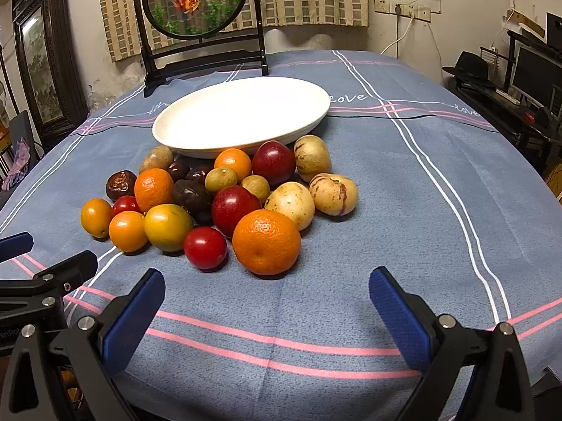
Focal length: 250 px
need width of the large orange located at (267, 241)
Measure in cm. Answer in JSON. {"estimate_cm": 4.3}
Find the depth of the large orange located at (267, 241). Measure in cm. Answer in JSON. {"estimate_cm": 14.7}
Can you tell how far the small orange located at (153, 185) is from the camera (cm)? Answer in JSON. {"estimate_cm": 20.4}
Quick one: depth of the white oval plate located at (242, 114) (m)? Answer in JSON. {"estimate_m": 0.367}
